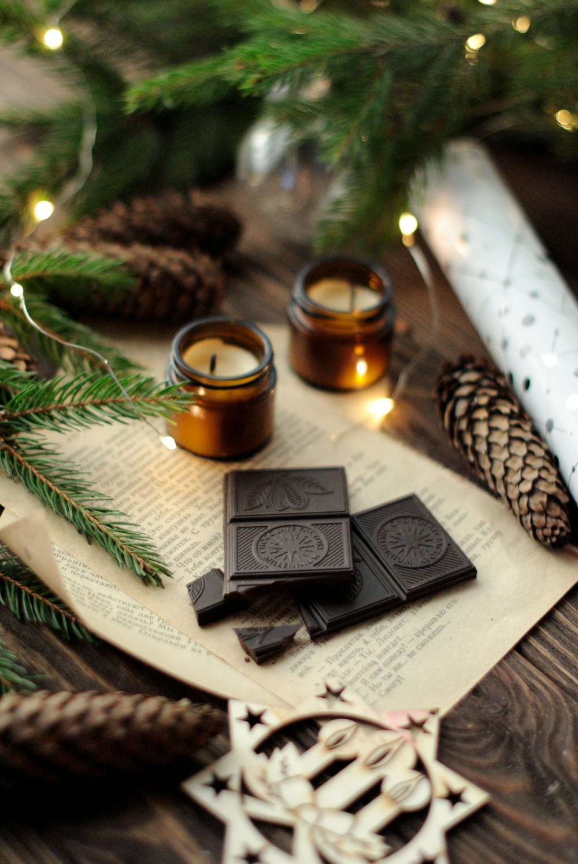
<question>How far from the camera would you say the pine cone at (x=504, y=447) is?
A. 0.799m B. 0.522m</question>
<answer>B</answer>
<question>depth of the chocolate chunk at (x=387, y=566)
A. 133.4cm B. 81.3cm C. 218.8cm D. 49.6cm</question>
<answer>D</answer>
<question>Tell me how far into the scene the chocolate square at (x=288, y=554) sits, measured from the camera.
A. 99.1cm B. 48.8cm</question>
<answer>B</answer>
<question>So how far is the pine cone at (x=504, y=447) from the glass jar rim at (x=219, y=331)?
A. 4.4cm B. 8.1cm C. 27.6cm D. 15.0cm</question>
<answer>D</answer>
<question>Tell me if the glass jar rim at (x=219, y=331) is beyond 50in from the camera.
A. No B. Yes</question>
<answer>A</answer>
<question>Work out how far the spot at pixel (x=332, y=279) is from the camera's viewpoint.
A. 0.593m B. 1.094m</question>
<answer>A</answer>
